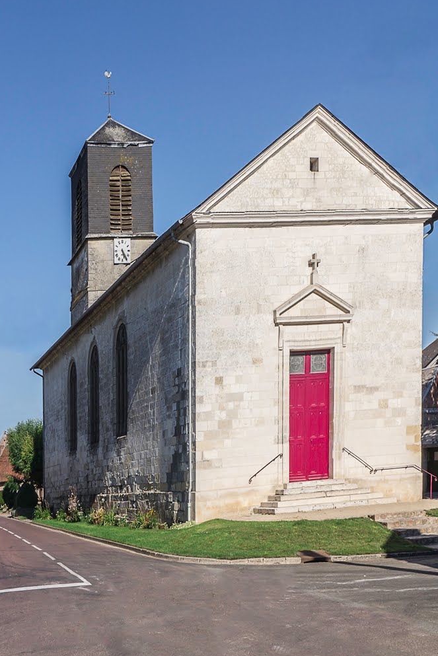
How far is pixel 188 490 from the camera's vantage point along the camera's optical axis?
60.2 ft

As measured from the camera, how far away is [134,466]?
77.2 ft

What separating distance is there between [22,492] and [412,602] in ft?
118

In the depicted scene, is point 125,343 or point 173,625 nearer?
point 173,625

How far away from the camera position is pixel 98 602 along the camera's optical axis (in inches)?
391

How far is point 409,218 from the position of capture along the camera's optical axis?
1984 cm

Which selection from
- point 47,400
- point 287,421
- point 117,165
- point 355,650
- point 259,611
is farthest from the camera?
point 47,400

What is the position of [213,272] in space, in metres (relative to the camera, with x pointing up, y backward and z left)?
(1.24, -18.68, 0.12)

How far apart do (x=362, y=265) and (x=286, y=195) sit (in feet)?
7.98

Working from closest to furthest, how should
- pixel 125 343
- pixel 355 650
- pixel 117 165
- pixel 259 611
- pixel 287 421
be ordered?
1. pixel 355 650
2. pixel 259 611
3. pixel 287 421
4. pixel 125 343
5. pixel 117 165

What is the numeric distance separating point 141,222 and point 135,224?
28 centimetres

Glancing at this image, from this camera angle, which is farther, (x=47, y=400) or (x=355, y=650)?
(x=47, y=400)

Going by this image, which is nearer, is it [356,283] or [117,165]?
[356,283]

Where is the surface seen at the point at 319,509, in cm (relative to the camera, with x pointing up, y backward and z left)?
(-388, -1789, -215)

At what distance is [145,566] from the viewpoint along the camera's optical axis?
1345 centimetres

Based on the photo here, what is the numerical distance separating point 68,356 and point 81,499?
7.04 m

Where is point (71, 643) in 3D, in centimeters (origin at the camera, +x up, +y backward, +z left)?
(-294, -779, 138)

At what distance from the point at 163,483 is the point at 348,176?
863 centimetres

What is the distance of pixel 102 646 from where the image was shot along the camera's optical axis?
301 inches

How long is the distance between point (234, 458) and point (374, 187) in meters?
7.22

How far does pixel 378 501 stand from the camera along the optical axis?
18696mm

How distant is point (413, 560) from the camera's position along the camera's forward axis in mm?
13407

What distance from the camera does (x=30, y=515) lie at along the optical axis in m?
40.8
